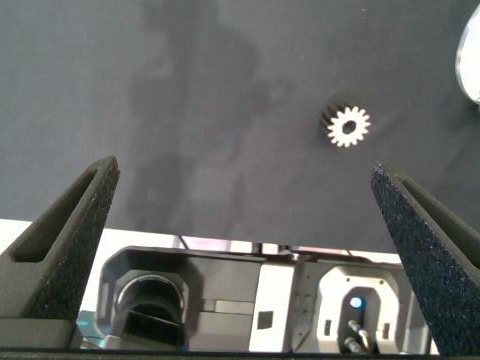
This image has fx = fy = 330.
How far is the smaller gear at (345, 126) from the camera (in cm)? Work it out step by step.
Actual size ≈ 4.0 cm
Endpoints: (342, 106), (349, 145)
Size in the image = sqrt((349 - 342)^2 + (145 - 106)^2) = 40 px
Distance = focal length * actual size / size in the image = 330 * 4.0 / 40 = 33.0 cm
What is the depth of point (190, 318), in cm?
48.2
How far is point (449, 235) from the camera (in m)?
0.092
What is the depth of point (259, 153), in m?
0.354
